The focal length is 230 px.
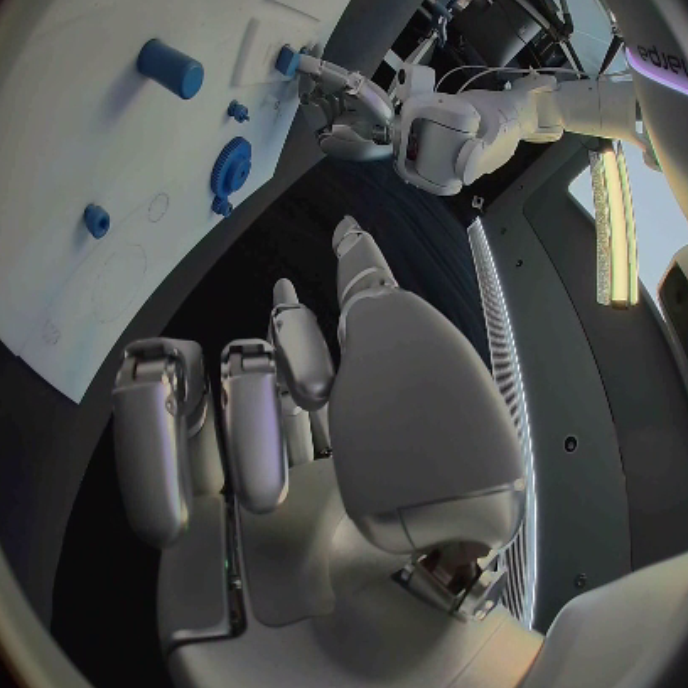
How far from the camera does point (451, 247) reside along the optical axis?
1950 millimetres

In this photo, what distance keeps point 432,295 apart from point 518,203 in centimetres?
181.6

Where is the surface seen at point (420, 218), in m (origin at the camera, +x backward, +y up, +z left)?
(-1.701, 0.831, -0.637)

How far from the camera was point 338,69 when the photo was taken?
16.6 cm

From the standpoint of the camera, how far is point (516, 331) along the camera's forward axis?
1542mm

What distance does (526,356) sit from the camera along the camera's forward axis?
1387mm

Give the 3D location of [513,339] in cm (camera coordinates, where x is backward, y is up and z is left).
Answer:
(-155.3, 0.6, -138.7)

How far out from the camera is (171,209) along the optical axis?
0.163 m

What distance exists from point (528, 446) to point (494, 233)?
1922 mm

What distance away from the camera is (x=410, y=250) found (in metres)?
1.374

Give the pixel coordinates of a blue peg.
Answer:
(171,69)

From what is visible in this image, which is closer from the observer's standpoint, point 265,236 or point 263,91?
point 263,91

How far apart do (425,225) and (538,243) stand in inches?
44.46

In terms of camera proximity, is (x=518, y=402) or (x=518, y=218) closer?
(x=518, y=402)

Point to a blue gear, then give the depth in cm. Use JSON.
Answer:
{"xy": [233, 167], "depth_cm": 20.1}

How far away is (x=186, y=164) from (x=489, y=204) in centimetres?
324.0

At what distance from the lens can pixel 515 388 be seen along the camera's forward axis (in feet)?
4.574

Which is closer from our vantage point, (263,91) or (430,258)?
(263,91)

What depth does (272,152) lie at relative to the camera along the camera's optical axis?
0.304 metres

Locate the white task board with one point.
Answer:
(53, 307)
